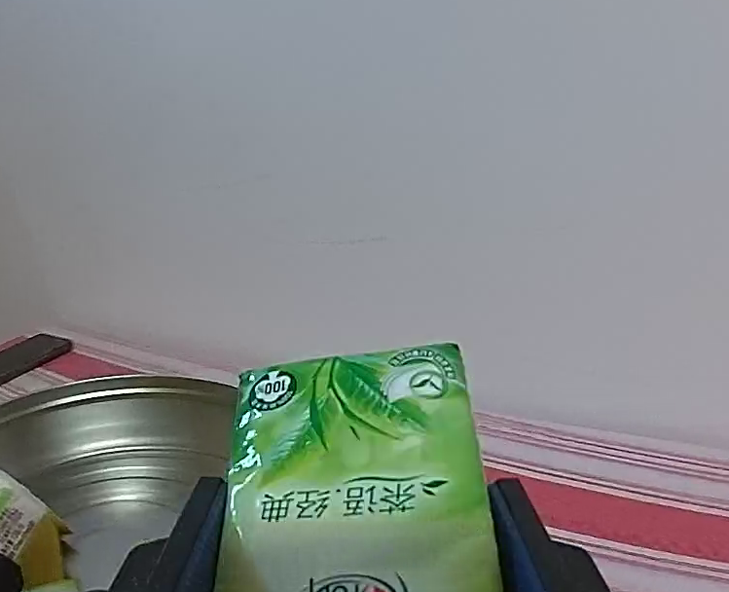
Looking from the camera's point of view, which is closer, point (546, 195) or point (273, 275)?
point (546, 195)

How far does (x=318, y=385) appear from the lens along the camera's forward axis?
133 mm

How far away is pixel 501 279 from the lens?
0.467 meters

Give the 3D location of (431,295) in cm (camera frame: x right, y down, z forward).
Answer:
(5.5, -0.1, 49.4)

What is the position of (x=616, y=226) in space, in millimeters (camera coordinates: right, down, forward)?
(187, -53, 418)

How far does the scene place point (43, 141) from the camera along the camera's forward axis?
0.642 m

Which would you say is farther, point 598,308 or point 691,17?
point 598,308

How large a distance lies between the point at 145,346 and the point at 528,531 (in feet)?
2.033

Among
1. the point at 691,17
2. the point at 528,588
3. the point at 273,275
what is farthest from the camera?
the point at 273,275

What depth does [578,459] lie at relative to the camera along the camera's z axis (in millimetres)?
424

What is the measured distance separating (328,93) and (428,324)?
21.0 centimetres

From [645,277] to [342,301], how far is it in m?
0.259

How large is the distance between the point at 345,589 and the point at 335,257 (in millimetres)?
435

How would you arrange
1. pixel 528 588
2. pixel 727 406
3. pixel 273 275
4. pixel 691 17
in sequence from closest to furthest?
1. pixel 528 588
2. pixel 691 17
3. pixel 727 406
4. pixel 273 275

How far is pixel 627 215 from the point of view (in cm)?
41.2

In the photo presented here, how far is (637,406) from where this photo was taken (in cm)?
44.7

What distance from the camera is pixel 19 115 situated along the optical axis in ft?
2.127

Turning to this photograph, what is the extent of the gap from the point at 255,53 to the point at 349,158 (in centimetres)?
13.1

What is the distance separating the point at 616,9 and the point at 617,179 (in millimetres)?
127

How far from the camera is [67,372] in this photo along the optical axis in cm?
57.7

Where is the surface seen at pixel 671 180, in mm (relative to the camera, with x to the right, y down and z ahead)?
(223, -86, 391)

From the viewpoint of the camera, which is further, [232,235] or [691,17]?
[232,235]

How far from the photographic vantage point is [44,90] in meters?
0.619
